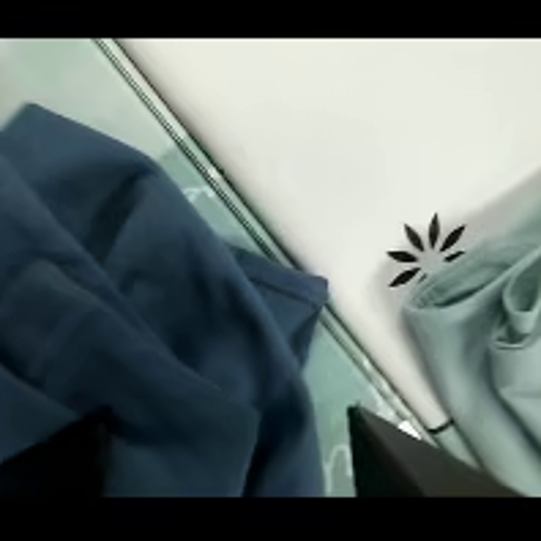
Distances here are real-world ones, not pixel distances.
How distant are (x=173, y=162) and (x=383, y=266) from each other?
0.339ft

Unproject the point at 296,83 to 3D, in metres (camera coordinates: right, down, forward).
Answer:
(0.010, -0.077, 0.264)

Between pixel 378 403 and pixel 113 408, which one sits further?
pixel 378 403

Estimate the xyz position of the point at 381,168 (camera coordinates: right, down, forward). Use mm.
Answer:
(47, -44, 277)

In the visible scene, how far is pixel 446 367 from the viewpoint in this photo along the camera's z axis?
295 millimetres

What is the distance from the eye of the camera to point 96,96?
0.796 ft

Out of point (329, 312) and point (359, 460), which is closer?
point (359, 460)

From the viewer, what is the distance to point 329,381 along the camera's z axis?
0.932ft

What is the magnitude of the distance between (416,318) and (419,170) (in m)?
0.065

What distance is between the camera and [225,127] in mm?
259

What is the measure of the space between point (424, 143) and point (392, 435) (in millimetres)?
152

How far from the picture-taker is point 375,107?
27.3 centimetres

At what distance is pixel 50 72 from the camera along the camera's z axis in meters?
0.237

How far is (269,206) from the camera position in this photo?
268 millimetres

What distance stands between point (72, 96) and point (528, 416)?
248mm

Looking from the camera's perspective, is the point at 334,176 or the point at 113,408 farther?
the point at 334,176

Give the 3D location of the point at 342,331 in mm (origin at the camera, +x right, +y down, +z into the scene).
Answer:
(33, 28, 284)

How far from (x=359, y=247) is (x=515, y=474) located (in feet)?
0.458

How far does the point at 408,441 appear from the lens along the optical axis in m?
0.166

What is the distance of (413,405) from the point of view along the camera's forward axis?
300mm

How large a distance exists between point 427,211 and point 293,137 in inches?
2.71
